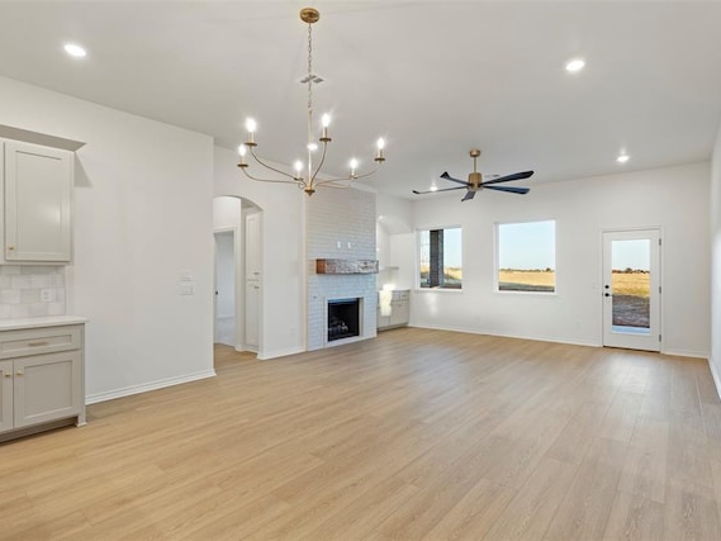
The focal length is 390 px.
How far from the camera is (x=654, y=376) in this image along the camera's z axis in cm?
498

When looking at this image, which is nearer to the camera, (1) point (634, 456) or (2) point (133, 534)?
(2) point (133, 534)

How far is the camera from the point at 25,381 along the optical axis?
310 centimetres

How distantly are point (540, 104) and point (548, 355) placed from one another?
392 centimetres

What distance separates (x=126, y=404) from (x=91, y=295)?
1.15m

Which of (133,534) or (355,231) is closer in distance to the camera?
(133,534)

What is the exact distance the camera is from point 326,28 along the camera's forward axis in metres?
2.73

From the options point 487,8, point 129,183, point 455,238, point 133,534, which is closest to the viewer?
point 133,534

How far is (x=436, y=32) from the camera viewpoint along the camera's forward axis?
277 centimetres

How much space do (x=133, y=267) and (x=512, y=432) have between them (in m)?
4.13

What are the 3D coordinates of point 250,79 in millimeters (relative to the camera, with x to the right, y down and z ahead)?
(-982, -1702, 3466)

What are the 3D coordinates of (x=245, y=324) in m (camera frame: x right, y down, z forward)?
(-1.97, 0.93, 6.66)

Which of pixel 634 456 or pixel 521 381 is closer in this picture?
pixel 634 456

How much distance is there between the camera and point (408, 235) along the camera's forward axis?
374 inches

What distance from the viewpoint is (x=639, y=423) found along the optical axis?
346cm

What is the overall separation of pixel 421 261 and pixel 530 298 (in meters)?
2.68

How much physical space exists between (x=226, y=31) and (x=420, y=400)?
144 inches

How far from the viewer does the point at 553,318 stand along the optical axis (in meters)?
7.39

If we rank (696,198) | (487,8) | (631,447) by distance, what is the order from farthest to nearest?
(696,198), (631,447), (487,8)

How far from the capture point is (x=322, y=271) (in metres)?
6.63

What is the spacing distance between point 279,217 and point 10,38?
3663 mm

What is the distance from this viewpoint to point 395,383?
4674mm

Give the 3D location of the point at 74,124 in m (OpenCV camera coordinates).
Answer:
(-2.84, -1.44, 3.85)
